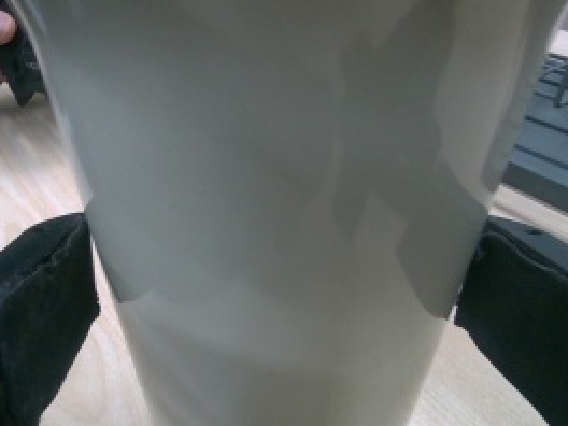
Pixel column 455, row 373 or the tumbler at column 274, row 216, which one's closer?
(A) the tumbler at column 274, row 216
(B) pixel column 455, row 373
(A)

Please identify which of pixel column 128, row 123 and pixel column 72, row 338 is nearest the camera.
(A) pixel column 72, row 338
(B) pixel column 128, row 123
(B)

Is pixel column 362, row 72 more than 3 cm from where the picture was taken?
(A) No
(B) Yes
(B)

Does pixel column 239, row 293 appear deeper in the image than pixel column 274, row 16?
(A) Yes
(B) No
(A)

What's the range from the camera to pixel column 31, row 338?
(A) 3.1 cm
(B) 6.6 cm
(B)

